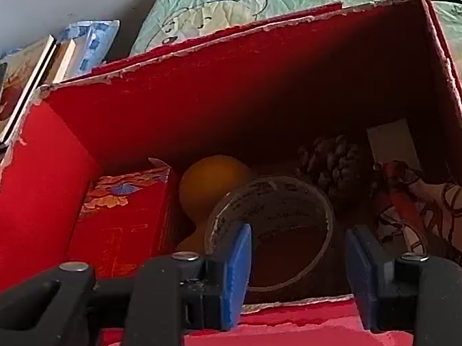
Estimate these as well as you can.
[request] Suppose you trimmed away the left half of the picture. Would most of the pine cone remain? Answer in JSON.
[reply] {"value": "yes"}
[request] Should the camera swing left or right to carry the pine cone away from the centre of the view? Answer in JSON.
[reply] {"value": "left"}
